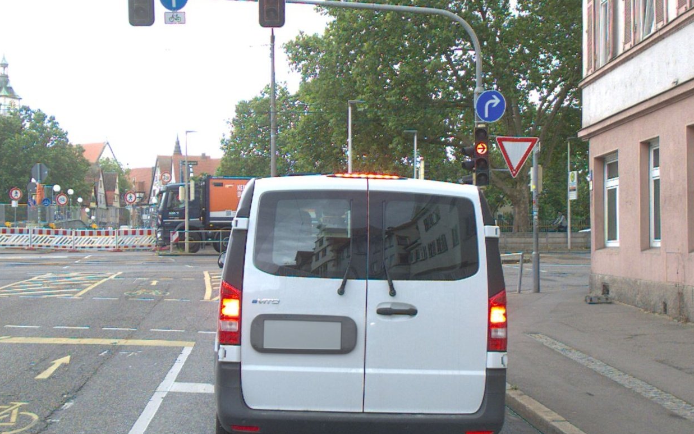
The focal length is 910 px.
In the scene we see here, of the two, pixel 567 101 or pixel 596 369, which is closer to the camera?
pixel 596 369

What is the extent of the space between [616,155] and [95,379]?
1276cm

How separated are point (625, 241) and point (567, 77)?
34.8 metres

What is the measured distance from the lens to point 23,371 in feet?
31.1

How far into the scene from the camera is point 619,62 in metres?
17.4

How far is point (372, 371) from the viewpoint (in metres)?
5.39

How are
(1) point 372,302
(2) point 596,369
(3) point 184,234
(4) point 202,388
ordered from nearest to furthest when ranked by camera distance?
(1) point 372,302, (4) point 202,388, (2) point 596,369, (3) point 184,234

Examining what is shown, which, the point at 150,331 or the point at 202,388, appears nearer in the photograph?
the point at 202,388

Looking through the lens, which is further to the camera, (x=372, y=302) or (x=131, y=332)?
(x=131, y=332)

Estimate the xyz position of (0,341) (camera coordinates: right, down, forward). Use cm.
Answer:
(-451, 154, 1161)

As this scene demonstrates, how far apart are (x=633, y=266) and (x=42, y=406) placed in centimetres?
1219

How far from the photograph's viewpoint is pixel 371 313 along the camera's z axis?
543 cm

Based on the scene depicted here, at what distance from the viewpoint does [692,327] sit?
1348cm

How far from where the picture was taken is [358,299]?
213 inches

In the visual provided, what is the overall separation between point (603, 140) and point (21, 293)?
40.7ft

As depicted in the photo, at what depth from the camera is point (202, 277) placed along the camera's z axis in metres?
24.6

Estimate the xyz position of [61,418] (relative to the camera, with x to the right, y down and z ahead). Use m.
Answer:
(-2.34, 1.57, 7.32)

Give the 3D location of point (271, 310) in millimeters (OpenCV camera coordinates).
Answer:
(-450, 536, 5403)

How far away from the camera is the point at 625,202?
17.4 m

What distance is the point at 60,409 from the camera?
7.62 meters

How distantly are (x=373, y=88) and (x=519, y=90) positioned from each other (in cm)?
728

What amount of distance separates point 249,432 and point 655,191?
12.8 metres

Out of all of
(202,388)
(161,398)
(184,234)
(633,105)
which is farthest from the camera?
(184,234)
